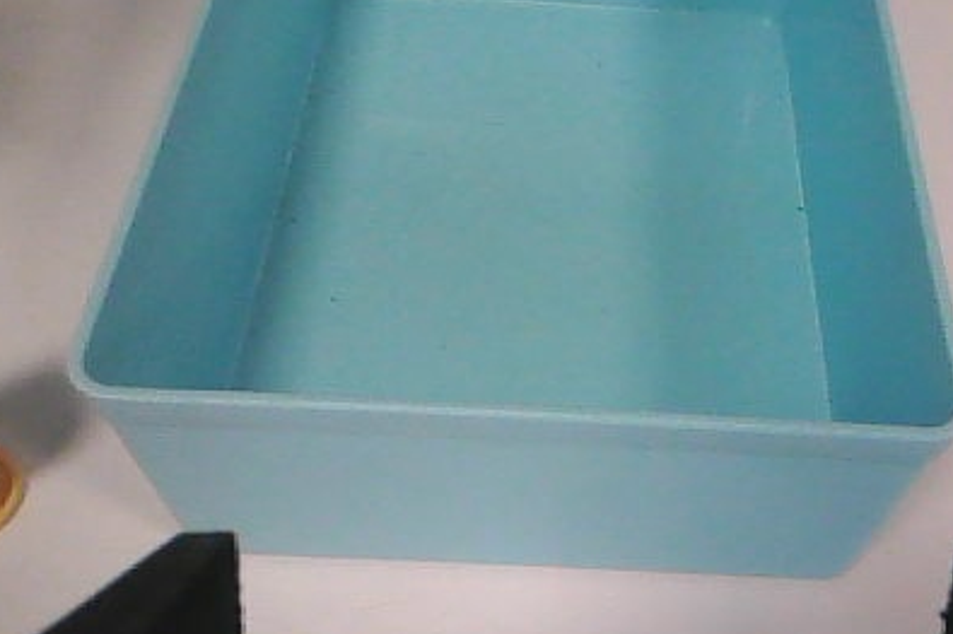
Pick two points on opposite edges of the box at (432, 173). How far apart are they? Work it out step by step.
Actual size ≈ 23.7 cm
Endpoints: (149, 158), (925, 200)
Size in pixels = sqrt((925 - 149)^2 + (200 - 158)^2) = 777 px
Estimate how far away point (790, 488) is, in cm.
34.4
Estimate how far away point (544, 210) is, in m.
0.490
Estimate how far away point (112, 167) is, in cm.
48.9
